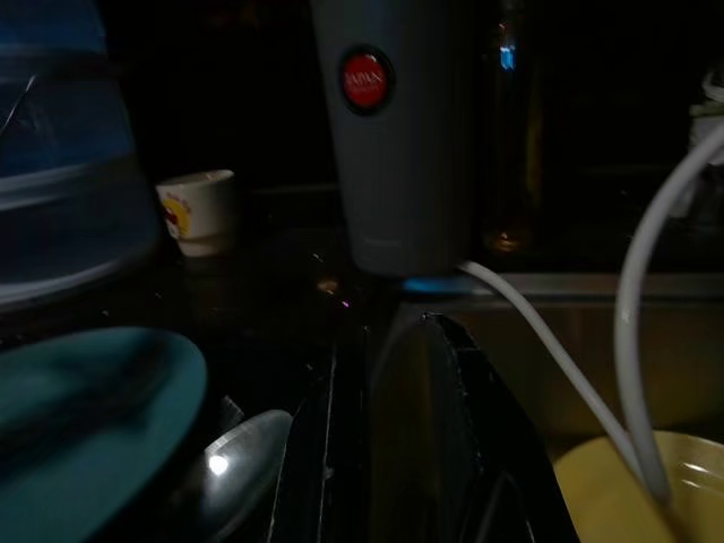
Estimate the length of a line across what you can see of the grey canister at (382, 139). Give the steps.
Real span ≈ 11.1 cm
Edge pixels: (333, 139), (473, 139)
Span in pixels = 473 - 333 = 140 px
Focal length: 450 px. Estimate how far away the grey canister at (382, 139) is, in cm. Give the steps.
Depth = focal length × real span / span in pixels = 450 × 11.1 / 140 = 35.7 cm
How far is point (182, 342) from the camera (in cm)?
28.5
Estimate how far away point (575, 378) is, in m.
0.343
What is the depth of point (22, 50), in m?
0.377
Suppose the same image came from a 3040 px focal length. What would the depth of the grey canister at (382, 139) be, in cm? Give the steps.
Depth = focal length × real span / span in pixels = 3040 × 11.1 / 140 = 241.0 cm
